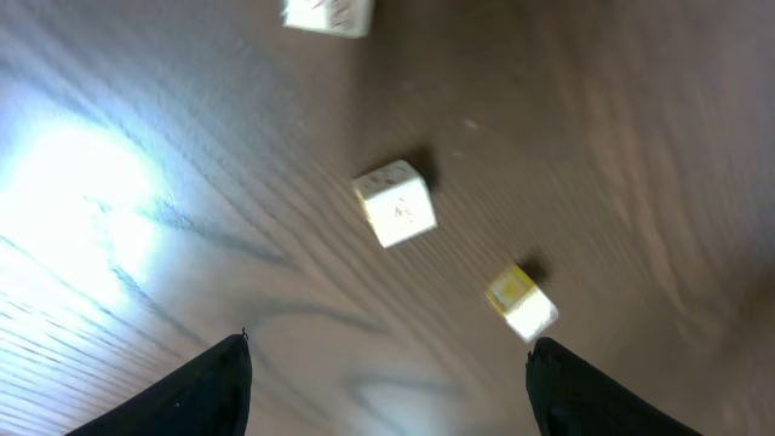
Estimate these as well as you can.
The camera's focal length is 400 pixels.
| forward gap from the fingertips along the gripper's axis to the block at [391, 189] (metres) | 0.104 |
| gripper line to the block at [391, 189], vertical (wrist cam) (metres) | up 0.002 |
